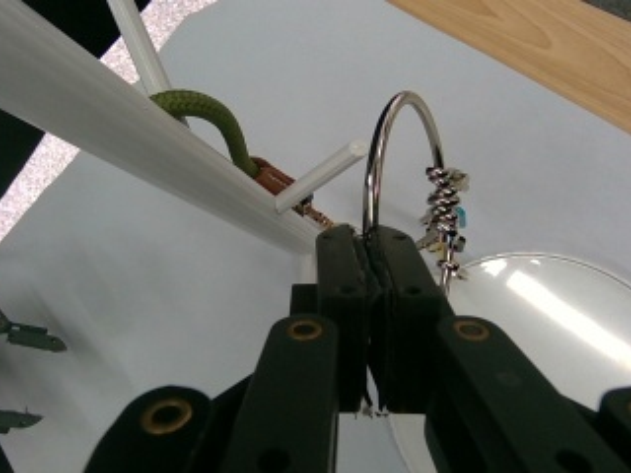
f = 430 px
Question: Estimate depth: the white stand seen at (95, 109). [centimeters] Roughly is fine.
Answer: 9 centimeters.

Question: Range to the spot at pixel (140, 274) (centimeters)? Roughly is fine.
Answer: 37 centimeters.

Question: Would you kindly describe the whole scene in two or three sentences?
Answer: In the middle, a black gripper with brass-coloured joints grasps a silver hoop strung with small metal pieces. To the left, a white post with pegs has a green braided cord with a brown end hanging on it, and a clear, shiny round object lies to the right. The surface beneath is pale grey, with a strip of light wood at the upper right and the tips of another dark gripper at the left edge.

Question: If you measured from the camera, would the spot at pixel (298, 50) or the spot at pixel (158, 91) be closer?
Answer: The spot at pixel (158, 91).

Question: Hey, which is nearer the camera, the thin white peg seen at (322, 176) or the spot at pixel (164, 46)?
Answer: The thin white peg seen at (322, 176).

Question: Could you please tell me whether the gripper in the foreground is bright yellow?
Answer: No, it is black.

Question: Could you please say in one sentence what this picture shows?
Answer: A dark gripper is holding a shiny metal hoop with small rings and charms on it, near a white stand with pegs.

